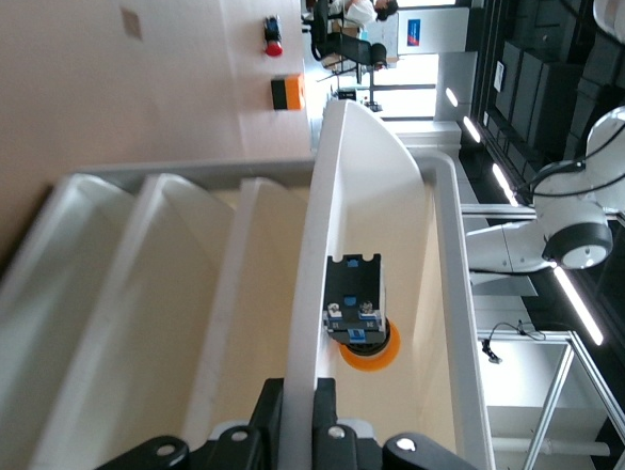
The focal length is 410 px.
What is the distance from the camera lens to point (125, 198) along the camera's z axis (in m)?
0.31

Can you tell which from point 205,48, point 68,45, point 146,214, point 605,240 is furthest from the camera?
point 605,240

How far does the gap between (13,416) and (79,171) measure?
16.8 centimetres

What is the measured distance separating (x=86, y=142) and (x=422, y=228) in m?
0.28

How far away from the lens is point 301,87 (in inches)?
37.80

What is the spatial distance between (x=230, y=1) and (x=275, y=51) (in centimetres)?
21.0

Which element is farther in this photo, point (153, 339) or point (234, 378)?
point (153, 339)

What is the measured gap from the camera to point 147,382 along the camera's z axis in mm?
267

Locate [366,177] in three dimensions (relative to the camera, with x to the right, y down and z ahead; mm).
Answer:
(35, -36, 265)

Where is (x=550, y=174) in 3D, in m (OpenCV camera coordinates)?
(0.454, -0.115, 0.771)

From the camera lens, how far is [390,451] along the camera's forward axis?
105mm

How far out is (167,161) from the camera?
0.47m

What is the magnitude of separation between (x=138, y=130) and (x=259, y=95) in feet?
1.56

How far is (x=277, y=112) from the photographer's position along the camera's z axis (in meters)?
1.01

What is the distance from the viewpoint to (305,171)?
287 mm

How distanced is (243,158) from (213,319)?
0.56 metres

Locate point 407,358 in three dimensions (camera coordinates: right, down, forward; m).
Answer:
(0.066, 0.086, 0.283)

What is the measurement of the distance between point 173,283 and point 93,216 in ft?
0.25

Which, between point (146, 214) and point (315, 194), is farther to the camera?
point (146, 214)

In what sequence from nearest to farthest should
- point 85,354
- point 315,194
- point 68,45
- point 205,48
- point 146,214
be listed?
point 315,194 < point 85,354 < point 146,214 < point 68,45 < point 205,48

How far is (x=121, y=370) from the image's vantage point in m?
0.24

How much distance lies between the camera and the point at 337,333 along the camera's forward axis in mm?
197

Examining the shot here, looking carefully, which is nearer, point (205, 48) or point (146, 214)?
point (146, 214)
